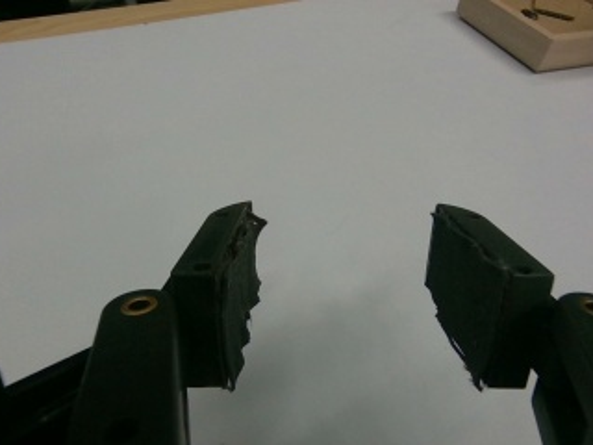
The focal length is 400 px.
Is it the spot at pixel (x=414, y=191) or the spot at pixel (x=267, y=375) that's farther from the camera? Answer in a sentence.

Of the spot at pixel (x=414, y=191) and the spot at pixel (x=267, y=375), the camera is farther from the spot at pixel (x=414, y=191).

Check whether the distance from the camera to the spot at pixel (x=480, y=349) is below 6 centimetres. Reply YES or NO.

NO

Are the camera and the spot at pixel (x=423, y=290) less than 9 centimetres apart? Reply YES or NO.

NO

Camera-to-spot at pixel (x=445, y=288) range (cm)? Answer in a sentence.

The distance from the camera to the spot at pixel (x=445, y=288) comes out to 9.5 centimetres.

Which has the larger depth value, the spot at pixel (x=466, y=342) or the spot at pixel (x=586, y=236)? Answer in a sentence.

Comparing how far the spot at pixel (x=466, y=342) and the spot at pixel (x=586, y=236) are from the camera, the farther is the spot at pixel (x=586, y=236).

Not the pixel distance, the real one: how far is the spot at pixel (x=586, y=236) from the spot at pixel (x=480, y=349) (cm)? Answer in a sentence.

The actual distance between the spot at pixel (x=586, y=236) and the spot at pixel (x=480, y=349) is close to 17.3 centimetres.

